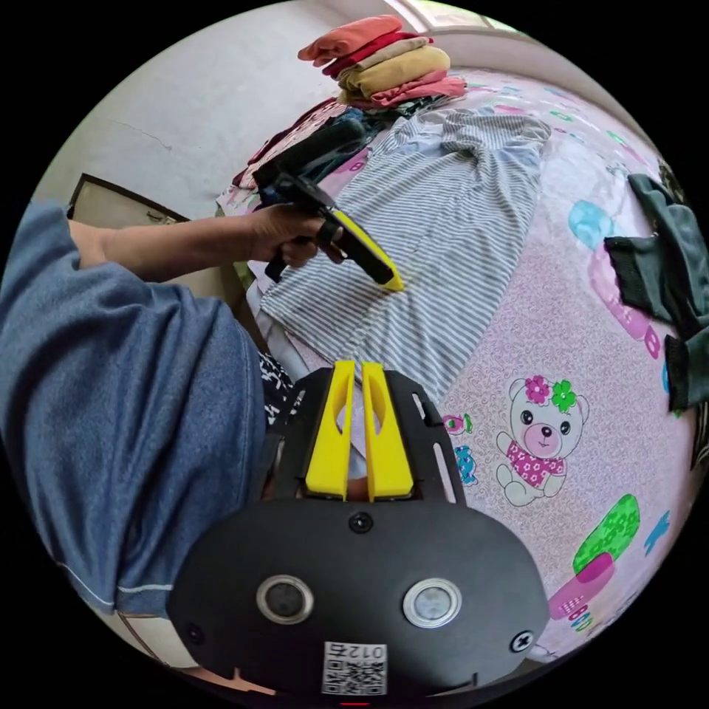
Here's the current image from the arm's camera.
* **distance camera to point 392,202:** 33.1 cm
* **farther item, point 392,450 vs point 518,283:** Point 518,283
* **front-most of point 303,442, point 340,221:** Point 303,442
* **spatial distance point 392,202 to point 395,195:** 2.2 cm
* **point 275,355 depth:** 39.5 cm
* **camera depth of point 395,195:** 33.1 cm
